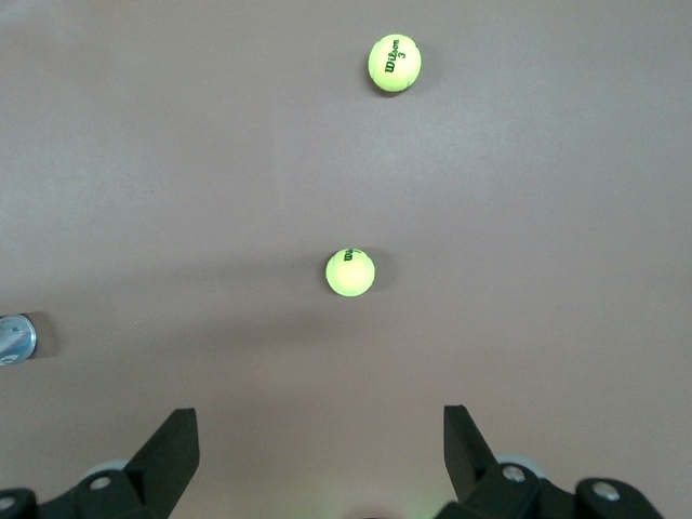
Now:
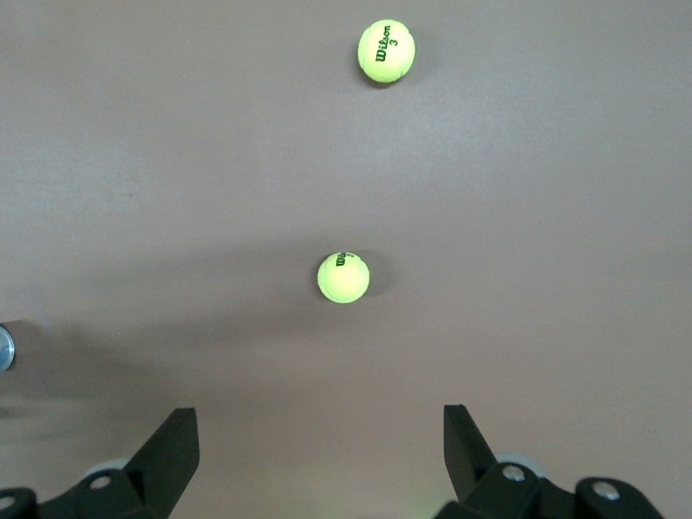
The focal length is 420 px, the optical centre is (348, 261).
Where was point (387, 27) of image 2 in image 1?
[396, 41]
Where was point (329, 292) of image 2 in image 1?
[336, 285]
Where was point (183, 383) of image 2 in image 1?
[194, 372]
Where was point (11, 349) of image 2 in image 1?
[33, 337]
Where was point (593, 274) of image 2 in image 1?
[585, 274]
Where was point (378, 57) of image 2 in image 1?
[387, 68]
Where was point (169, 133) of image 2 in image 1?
[190, 134]
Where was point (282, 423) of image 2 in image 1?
[288, 413]
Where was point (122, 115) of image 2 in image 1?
[147, 117]
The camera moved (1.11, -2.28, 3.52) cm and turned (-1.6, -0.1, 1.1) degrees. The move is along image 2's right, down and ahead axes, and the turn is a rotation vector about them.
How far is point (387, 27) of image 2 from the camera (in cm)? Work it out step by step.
Same point in image 1: (396, 41)
Lens distortion: small
Without the rotation = (396, 41) rotated by (1.6, 0.1, -1.1) degrees = (393, 25)
Parallax in x = 393 - 387 = 6 px, too small to triangulate
Depth by eye ≈ 47.4 cm
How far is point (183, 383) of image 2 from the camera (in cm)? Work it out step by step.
Same point in image 1: (194, 372)
Lens distortion: small
Without the rotation = (194, 372) rotated by (1.6, 0.1, -1.1) degrees = (198, 362)
Parallax in y = 362 - 383 = -21 px
Pixels from centre = 362 - 261 = 101 px
Depth = (focal length · move down - pixels from centre · move ahead) / parallax = (420 · (-2.28) - 101 · 3.52) / (-21) = (-957.6 - 355.52) / (-21) = -1313.12 / (-21) = 62.5 cm
